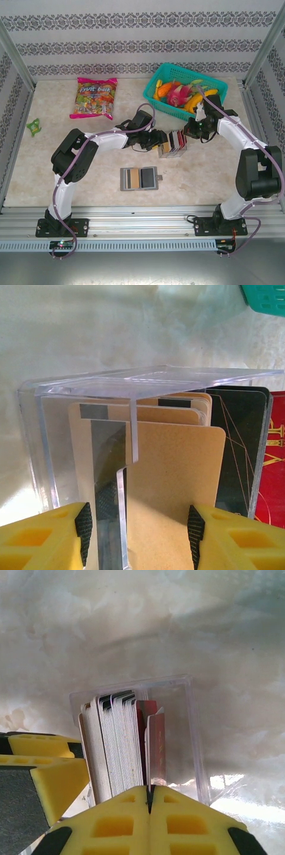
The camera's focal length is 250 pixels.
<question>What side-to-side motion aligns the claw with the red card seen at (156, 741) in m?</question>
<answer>Right: 0.003 m.</answer>
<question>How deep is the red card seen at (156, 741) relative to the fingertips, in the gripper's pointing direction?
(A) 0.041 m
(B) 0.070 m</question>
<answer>A</answer>
